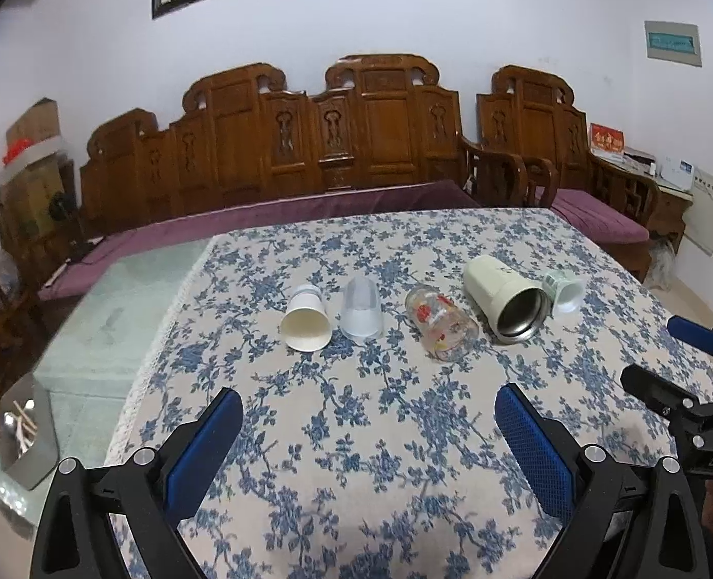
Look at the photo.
does the surface at (526, 334) sit closer to the lens than the surface at (269, 171) does
Return a boolean.
true
Depth check: is the surface at (243, 331) in front of the surface at (119, 193) from the camera's point of view? Return a boolean.
true
how far away is the surface at (374, 80) from the camera in this shot
Report lengths in feet. Digits only.
4.0
